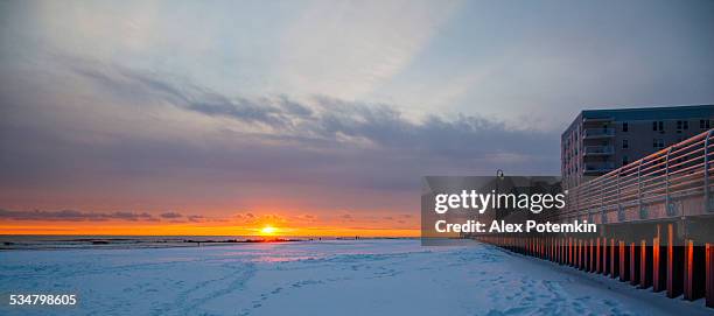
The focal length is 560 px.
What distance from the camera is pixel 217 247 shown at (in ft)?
208

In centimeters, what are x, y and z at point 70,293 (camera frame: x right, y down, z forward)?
(-967, 457, 1892)

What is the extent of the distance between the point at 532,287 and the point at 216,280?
11.8m

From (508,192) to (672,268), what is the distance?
165 ft

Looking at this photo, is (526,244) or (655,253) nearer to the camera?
(655,253)

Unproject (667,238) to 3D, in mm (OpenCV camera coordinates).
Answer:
(7446, 1928, 13422)

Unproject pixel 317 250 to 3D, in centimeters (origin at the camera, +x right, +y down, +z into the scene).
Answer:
(-354, 834, 5072)

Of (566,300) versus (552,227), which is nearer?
(566,300)

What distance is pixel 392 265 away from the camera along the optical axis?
25.0 meters

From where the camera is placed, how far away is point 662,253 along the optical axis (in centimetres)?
1381

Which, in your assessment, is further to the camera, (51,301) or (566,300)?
(51,301)

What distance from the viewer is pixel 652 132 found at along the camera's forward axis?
79812 millimetres

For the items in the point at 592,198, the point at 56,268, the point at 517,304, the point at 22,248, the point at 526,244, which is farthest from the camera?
the point at 22,248

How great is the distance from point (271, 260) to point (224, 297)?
1664 centimetres

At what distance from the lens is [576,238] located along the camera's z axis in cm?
2266

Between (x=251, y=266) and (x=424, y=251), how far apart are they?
51.1ft

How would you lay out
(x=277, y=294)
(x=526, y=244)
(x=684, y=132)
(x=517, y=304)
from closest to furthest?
(x=517, y=304) → (x=277, y=294) → (x=526, y=244) → (x=684, y=132)

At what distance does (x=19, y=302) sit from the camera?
16.9 metres

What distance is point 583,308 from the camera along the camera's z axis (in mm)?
12023

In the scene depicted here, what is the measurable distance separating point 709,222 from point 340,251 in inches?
1416

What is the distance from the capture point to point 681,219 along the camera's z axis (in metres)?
12.6

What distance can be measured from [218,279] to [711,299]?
53.7ft

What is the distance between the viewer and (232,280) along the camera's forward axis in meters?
20.9
